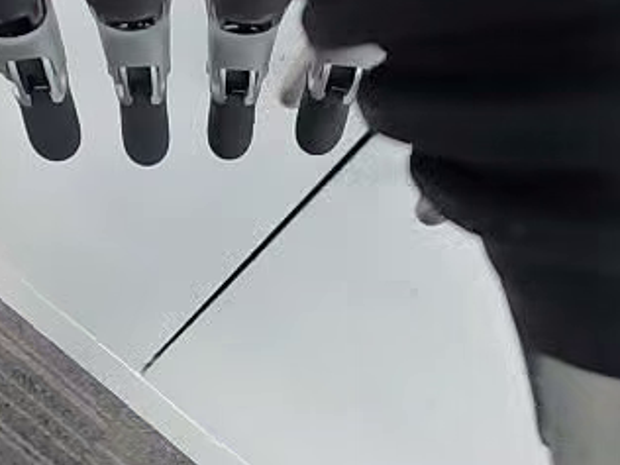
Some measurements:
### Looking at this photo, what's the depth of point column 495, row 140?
About 6.7cm.

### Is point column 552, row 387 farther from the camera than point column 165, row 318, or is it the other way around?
Point column 165, row 318.

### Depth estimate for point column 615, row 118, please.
About 6.0cm.

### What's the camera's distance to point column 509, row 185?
About 7.0cm.

